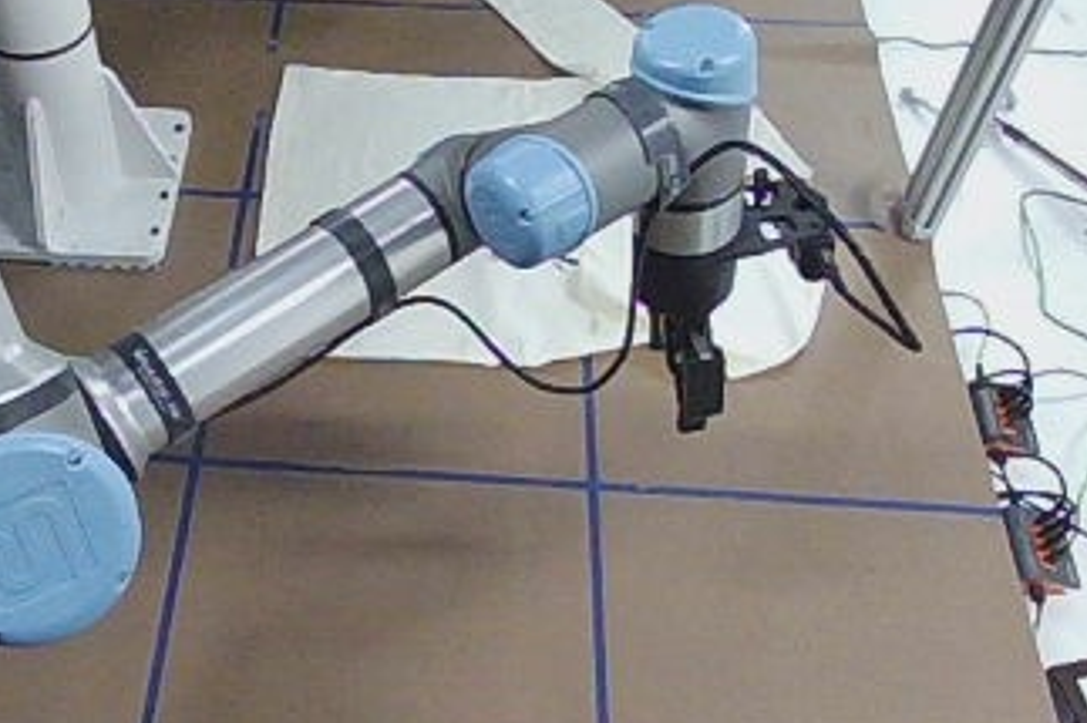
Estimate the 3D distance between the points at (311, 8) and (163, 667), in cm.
101.3
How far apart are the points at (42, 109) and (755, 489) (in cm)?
84.1
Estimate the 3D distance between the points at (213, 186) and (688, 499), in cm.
67.8
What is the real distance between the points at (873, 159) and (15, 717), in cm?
119.0
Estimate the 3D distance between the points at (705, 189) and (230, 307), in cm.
31.6
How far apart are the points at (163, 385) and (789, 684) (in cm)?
64.4
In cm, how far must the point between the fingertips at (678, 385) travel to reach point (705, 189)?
23.3
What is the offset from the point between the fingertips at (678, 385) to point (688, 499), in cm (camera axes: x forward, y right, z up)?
22.2, 6.7, -9.2
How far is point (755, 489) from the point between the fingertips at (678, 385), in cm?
27.5
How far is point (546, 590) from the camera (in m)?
1.165
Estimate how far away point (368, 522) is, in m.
1.214
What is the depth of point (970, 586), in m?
1.169
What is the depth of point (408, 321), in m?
1.357
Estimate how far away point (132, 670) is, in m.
1.118
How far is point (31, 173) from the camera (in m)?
1.387
